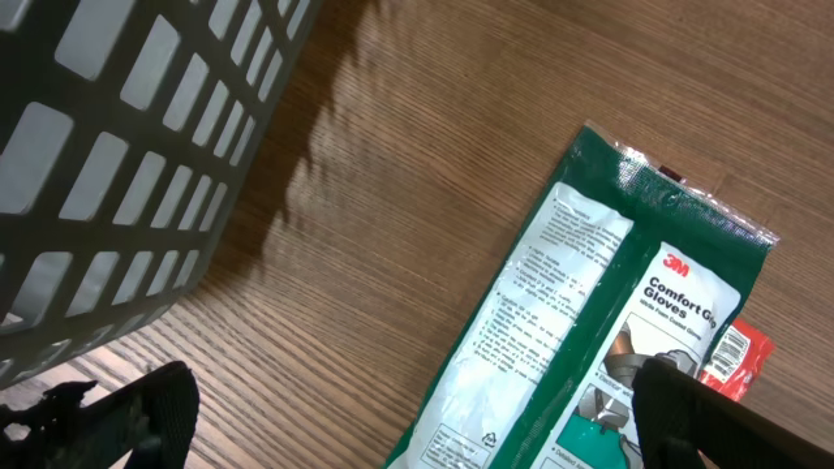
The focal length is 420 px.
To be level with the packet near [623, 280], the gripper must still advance 0.140 meters.
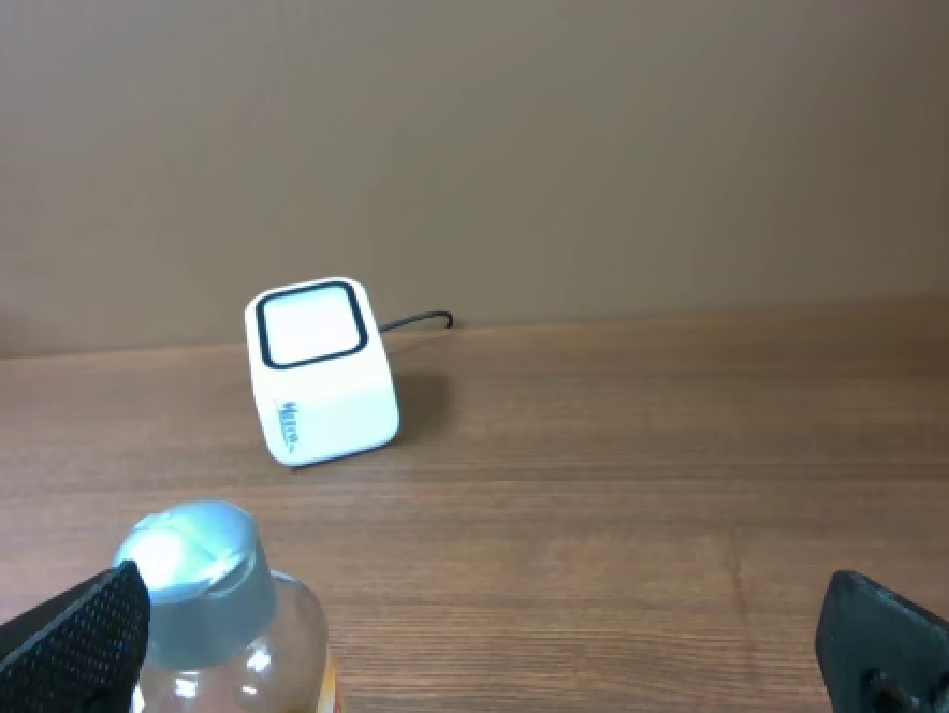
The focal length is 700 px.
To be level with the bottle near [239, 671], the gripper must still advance 0.039 meters.
